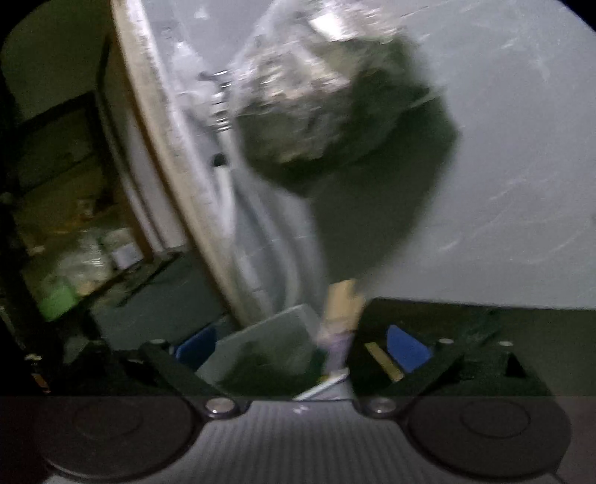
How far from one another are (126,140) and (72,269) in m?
0.83

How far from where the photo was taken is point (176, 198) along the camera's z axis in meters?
0.59

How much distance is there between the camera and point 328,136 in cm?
27.3

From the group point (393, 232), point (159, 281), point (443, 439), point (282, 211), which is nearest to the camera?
point (443, 439)

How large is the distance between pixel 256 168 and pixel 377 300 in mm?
350

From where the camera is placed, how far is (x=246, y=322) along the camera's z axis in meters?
0.68

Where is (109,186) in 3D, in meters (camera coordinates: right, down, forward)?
(-1.190, -0.431, 1.384)

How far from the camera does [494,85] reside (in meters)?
0.22

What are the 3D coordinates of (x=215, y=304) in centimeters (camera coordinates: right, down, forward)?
(-32.1, 18.3, 100.3)

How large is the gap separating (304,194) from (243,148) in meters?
0.11

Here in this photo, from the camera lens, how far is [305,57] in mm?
233

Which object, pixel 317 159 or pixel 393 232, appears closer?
pixel 317 159

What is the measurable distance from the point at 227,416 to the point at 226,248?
1.919 feet

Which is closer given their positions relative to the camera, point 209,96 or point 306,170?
point 306,170

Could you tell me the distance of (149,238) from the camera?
1.52 metres

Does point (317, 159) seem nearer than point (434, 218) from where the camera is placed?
Yes

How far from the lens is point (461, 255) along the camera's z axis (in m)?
0.37

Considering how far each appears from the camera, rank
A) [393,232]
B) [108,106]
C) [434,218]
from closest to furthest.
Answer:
[434,218] < [393,232] < [108,106]

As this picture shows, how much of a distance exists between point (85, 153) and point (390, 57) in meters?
1.84

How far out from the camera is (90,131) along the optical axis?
1261 mm

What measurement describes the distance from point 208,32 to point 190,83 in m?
0.16

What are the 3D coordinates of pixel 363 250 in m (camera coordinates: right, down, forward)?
(0.116, -0.011, 0.506)

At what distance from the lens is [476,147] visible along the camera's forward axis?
0.923ft
